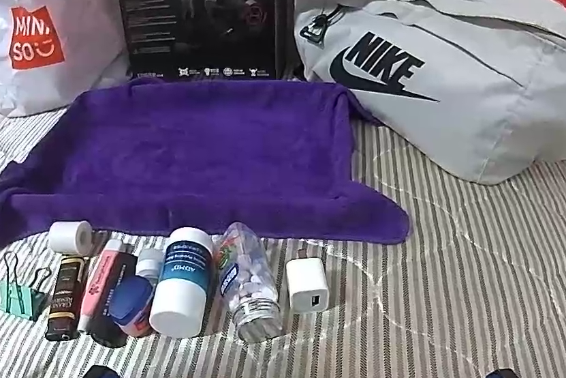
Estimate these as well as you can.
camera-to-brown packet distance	0.285 m
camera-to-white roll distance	0.309 m
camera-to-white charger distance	0.280 m
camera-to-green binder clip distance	0.280 m
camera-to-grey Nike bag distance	0.330 m
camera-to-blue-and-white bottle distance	0.270 m
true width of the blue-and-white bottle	0.036 m
